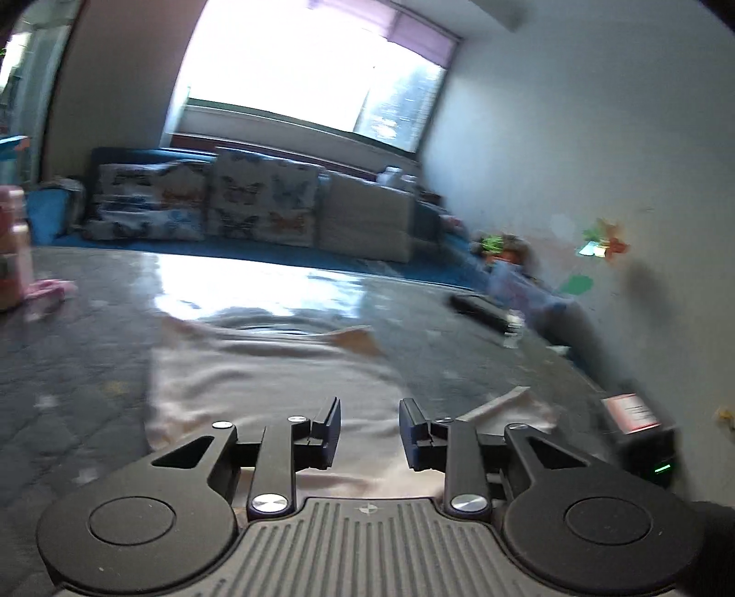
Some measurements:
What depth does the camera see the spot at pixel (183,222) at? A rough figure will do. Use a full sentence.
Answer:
By my estimate, the spot at pixel (183,222) is 1.4 metres from the camera.
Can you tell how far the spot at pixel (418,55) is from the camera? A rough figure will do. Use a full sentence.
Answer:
The distance between the lens and the spot at pixel (418,55) is 2.3 metres.
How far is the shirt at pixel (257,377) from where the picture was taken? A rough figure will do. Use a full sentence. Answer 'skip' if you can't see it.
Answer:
The shirt at pixel (257,377) sits 0.3 metres from the camera.
